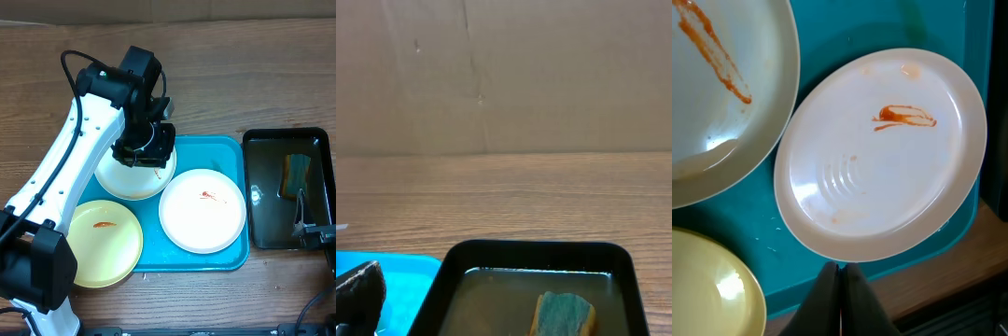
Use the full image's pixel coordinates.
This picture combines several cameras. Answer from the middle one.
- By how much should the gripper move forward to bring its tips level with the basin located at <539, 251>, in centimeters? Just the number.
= 18.7
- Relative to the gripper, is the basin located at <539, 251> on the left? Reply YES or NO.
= NO
